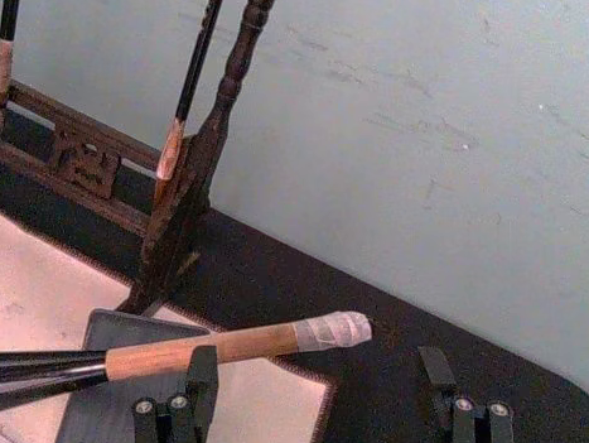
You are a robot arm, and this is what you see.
Looking at this photo, what's the depth of the point at (397, 9)? Roughly is fine. Tell me briefly.
=> Depth: 39 cm.
What depth would a depth sensor at the camera report for the point at (252, 317)? Roughly is fine. Tell me briefly.
=> Looks like 38 cm.
Can you measure the point at (252, 317) to the point at (8, 18)? Roughly is fine. Tell me briefly.
=> Looks like 25 cm.
How far is the point at (397, 9) away from the point at (539, 302)? Roughly is fine. Tell me briefly.
=> About 28 cm, straight-line.
What distance separates the point at (532, 123) from the camera? Roughly is fine. Answer in a sentence.
=> I'd estimate 39 cm.
What's the depth to the point at (539, 302)? Roughly is fine. Tell me briefly.
=> About 45 cm.
